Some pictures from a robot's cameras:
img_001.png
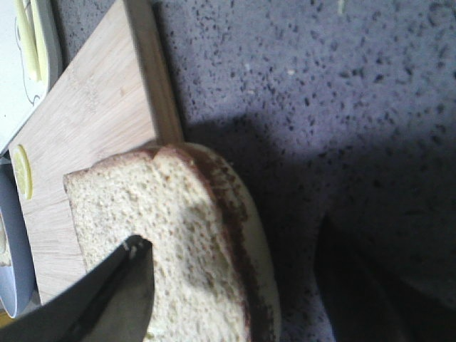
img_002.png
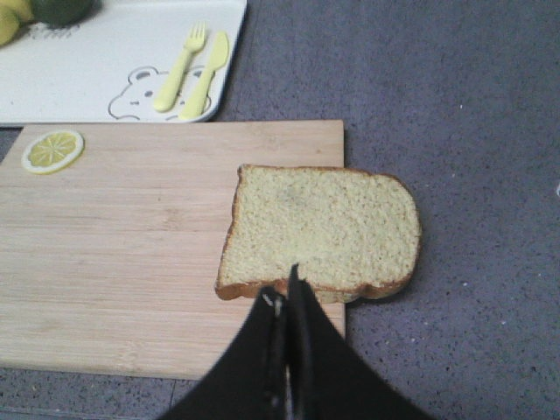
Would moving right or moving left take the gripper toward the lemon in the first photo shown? Left
